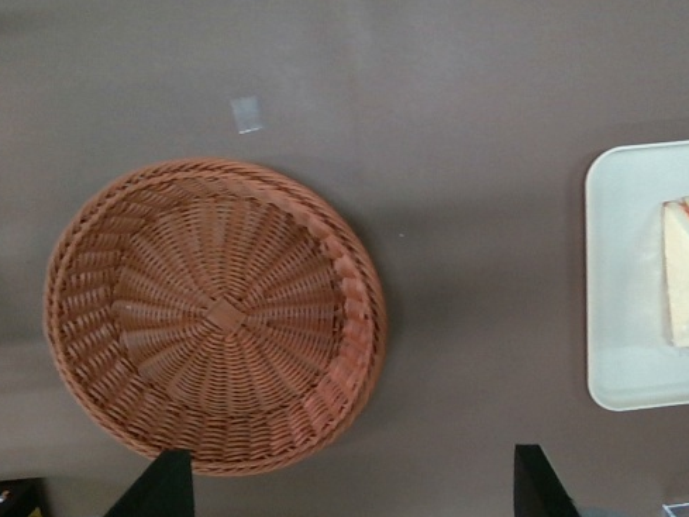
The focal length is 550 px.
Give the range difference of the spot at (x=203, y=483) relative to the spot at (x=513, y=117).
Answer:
10.7 cm
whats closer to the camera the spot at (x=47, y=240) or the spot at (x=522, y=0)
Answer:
the spot at (x=522, y=0)
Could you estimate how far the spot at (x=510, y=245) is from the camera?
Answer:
51.0 cm
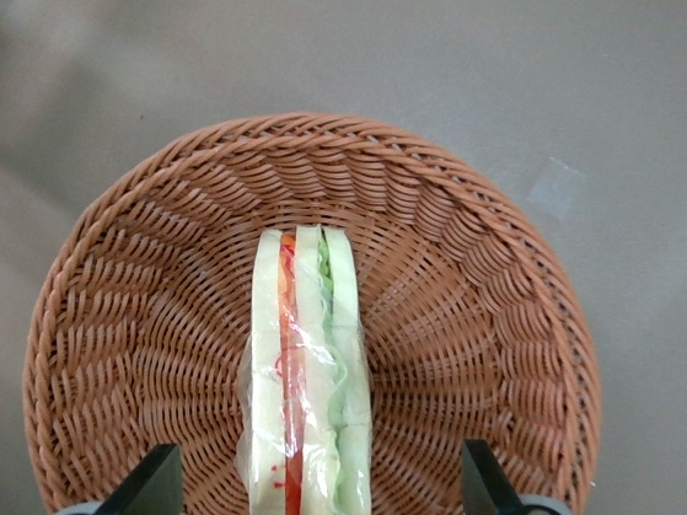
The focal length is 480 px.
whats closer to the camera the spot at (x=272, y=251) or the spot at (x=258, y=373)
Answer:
the spot at (x=258, y=373)
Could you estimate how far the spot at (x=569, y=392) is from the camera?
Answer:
22.0 cm
